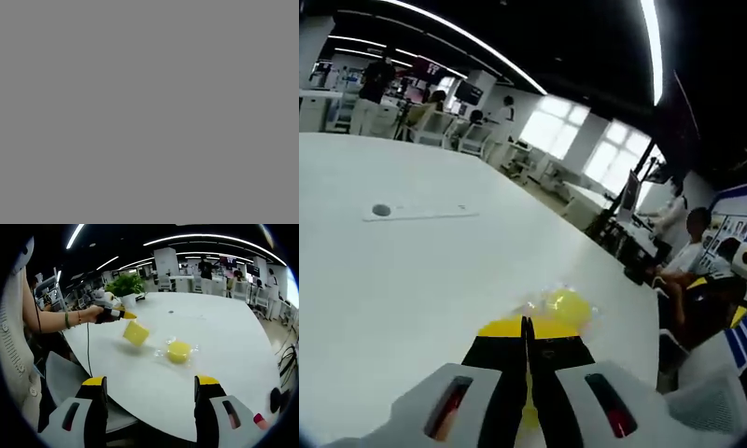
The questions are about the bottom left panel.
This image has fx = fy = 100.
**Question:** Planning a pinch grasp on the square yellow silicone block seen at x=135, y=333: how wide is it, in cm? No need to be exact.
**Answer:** 9

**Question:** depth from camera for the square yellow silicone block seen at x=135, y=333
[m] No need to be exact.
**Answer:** 0.39

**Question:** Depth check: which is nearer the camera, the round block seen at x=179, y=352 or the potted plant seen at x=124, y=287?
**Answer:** round block

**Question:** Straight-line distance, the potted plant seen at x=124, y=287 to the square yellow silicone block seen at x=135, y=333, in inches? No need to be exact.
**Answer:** 22

